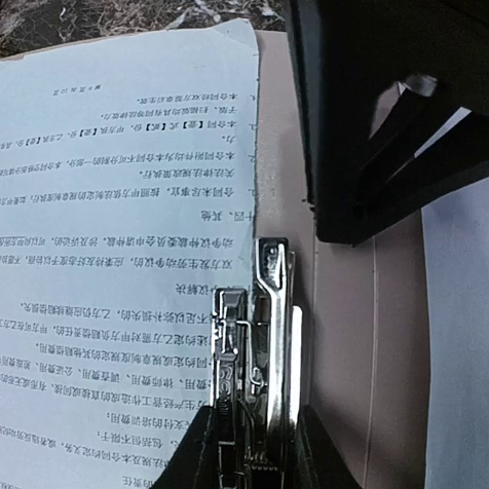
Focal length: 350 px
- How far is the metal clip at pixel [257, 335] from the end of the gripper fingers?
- 26 mm
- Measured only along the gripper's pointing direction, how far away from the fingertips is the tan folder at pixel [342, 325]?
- 25 mm
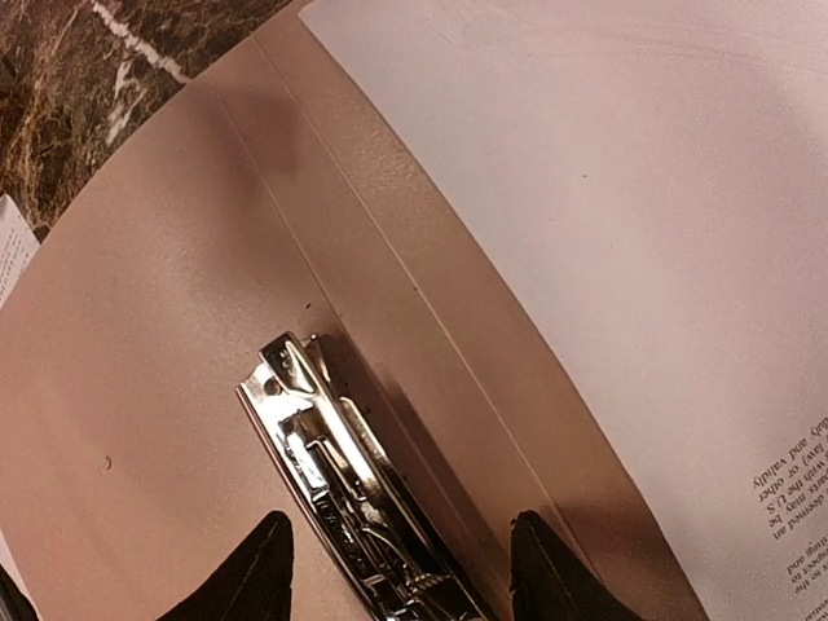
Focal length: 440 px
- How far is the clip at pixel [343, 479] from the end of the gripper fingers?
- 20 mm
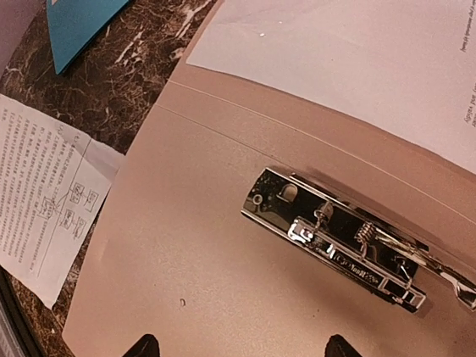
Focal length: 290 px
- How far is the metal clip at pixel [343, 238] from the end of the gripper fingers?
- 73 mm
